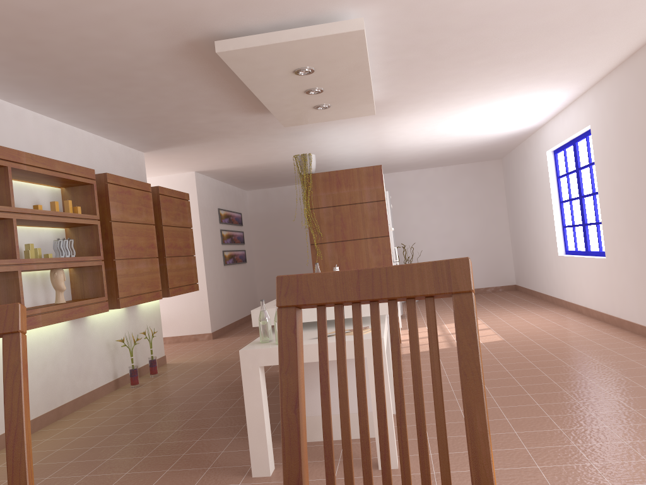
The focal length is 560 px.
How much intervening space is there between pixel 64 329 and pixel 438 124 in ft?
15.3

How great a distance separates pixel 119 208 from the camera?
5.08 meters

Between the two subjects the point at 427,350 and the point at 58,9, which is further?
the point at 427,350

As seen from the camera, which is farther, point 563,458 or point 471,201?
point 471,201

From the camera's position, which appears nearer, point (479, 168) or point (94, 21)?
point (94, 21)

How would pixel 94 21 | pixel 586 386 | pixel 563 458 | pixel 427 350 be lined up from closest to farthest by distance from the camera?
pixel 563 458, pixel 94 21, pixel 586 386, pixel 427 350

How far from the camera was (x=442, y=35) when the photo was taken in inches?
152

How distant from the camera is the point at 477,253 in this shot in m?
10.7

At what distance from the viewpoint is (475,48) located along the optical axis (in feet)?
13.8

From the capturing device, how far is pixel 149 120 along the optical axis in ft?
17.2

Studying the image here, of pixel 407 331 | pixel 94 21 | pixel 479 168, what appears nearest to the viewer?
pixel 94 21

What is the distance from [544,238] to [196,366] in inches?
209

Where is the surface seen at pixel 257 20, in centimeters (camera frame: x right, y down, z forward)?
(-39, -131, 330)

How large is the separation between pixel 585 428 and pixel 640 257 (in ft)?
8.89

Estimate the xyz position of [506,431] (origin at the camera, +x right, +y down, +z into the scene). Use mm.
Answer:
(1014, 1046, 3096)

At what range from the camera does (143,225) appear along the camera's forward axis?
18.1 ft

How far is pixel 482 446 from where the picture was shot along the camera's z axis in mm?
831

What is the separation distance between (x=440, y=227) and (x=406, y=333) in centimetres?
437

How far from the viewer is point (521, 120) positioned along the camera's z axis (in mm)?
7130

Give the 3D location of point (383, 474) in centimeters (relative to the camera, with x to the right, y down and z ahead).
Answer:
(10, 37, 89)

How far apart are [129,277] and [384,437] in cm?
462

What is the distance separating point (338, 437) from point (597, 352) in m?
2.69

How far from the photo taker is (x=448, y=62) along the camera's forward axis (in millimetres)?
4488
